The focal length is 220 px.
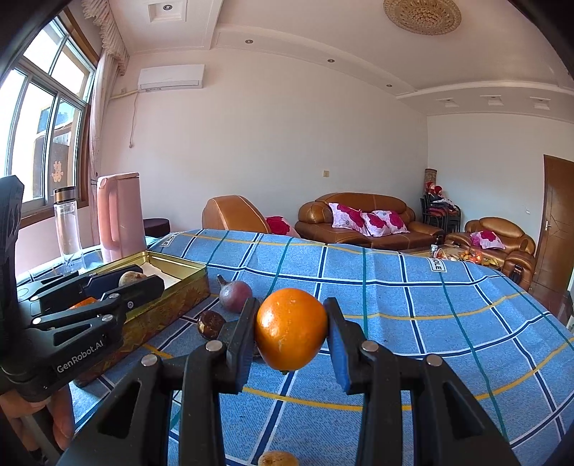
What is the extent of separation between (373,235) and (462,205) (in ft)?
7.80

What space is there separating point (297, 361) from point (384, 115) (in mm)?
4056

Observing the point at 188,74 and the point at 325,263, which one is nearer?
the point at 325,263

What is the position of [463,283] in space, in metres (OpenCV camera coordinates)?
(0.327, 0.069, 0.316)

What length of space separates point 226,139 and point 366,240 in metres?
1.97

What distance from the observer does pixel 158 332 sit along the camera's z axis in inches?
9.53

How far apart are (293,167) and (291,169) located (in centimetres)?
4.0

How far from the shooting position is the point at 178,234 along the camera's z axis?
1.696ft

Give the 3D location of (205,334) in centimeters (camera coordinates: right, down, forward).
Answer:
(-10.0, 10.4, 23.3)

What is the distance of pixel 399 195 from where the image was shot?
3.51 meters

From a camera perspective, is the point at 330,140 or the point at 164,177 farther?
the point at 330,140

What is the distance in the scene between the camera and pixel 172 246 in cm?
48.5

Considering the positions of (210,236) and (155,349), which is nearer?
(155,349)

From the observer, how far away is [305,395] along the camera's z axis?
0.17m

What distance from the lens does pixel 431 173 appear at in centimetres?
357.6

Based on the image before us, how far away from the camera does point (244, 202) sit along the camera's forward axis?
4.977 ft

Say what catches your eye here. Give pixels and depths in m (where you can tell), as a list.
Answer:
- purple-red fruit [235,296]: 0.295 m
- clear bottle [68,229]
- dark brown fruit [210,324]: 0.240 m

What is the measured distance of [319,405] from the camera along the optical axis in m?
0.16
